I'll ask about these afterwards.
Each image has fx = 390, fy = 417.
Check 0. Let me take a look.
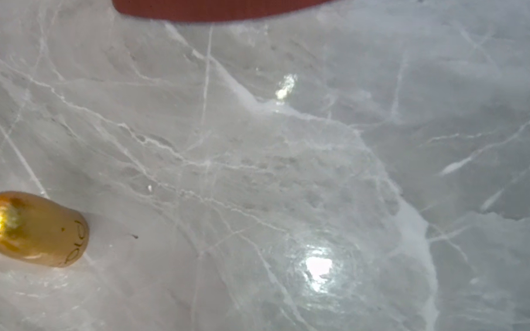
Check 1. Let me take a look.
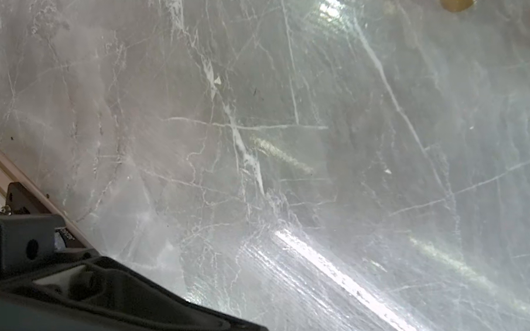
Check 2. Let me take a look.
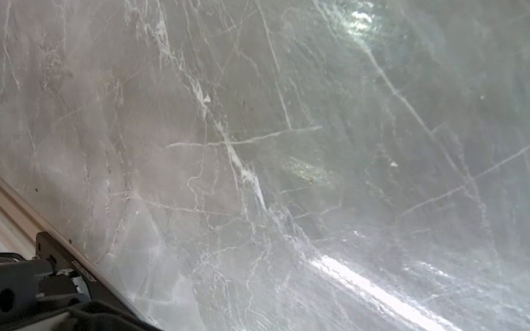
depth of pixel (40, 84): 43.2cm
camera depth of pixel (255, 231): 26.9cm
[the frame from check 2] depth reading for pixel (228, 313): 28.8cm
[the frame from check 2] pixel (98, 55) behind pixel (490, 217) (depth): 17.1cm
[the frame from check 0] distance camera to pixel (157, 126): 14.3cm
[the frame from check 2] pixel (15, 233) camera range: 50.9cm
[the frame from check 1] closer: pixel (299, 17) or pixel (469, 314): pixel (469, 314)
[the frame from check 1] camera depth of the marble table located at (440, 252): 23.3cm
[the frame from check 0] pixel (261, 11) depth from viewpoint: 15.5cm
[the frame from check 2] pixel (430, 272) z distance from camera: 20.6cm
